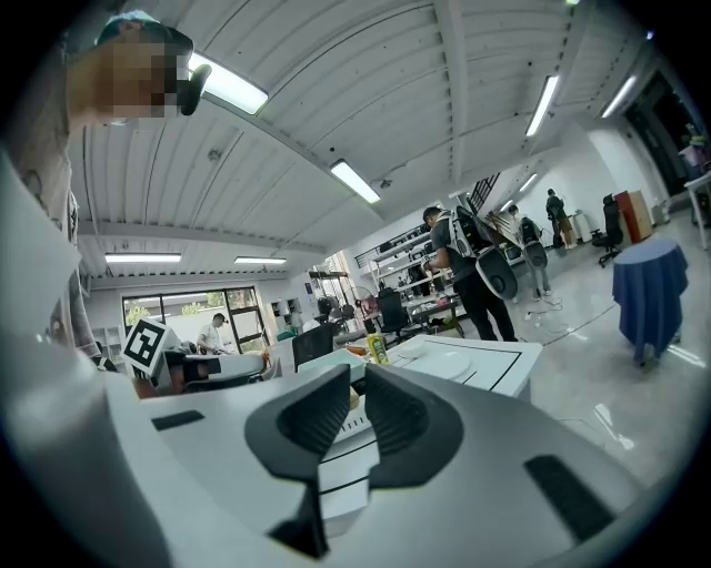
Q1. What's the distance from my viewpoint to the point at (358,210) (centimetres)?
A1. Depth: 342cm.

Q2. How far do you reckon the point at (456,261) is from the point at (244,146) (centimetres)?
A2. That's roughly 235cm.

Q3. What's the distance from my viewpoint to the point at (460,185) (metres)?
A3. That's 3.03m.

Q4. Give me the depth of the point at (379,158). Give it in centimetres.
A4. 214cm or so.

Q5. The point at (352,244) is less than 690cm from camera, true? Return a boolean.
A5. True

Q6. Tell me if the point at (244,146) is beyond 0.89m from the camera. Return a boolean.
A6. True

